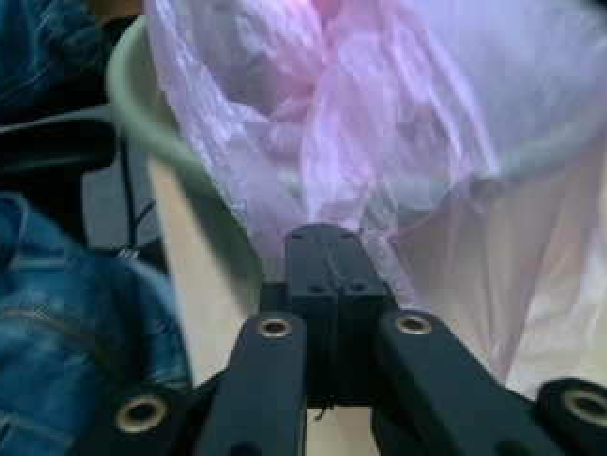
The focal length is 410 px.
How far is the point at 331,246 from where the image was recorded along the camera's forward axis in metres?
0.097

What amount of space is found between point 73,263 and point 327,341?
0.254 m

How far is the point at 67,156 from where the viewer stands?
0.435 m

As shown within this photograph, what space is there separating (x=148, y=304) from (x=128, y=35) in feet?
0.745

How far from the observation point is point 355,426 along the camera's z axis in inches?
10.25

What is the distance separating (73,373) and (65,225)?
32.7 centimetres

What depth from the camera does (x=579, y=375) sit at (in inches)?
11.03

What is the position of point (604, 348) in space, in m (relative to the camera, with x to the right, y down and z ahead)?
(0.206, 0.083, 0.292)

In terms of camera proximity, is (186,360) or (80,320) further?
(186,360)

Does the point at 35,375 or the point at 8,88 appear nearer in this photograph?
the point at 35,375

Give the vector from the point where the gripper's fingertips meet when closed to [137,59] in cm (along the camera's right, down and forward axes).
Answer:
(-8.3, -8.7, 8.1)

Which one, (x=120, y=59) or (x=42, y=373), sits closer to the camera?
(x=120, y=59)

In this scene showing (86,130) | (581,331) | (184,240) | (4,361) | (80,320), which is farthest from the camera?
(86,130)

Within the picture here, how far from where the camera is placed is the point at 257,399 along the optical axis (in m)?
0.053

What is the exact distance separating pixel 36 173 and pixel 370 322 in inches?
18.52

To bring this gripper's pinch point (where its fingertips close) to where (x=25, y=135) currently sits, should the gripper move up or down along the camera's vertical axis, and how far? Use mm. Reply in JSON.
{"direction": "up", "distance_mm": 111}

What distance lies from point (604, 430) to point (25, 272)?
29.3cm

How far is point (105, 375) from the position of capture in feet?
0.813

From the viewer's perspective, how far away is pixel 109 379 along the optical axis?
0.251 metres

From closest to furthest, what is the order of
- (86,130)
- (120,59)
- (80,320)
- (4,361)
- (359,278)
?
(359,278) < (120,59) < (4,361) < (80,320) < (86,130)

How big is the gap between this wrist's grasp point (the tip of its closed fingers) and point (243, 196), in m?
0.029

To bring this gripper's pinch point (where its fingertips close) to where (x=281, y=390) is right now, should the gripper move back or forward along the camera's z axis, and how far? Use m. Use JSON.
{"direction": "back", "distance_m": 0.058}

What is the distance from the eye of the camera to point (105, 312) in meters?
0.271

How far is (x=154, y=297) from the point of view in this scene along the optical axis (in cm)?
36.1

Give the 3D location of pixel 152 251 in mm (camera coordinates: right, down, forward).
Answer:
(-159, 25, 426)

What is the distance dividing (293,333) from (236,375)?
0.013 metres

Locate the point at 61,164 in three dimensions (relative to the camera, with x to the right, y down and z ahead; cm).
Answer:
(-26.2, -6.9, 43.3)
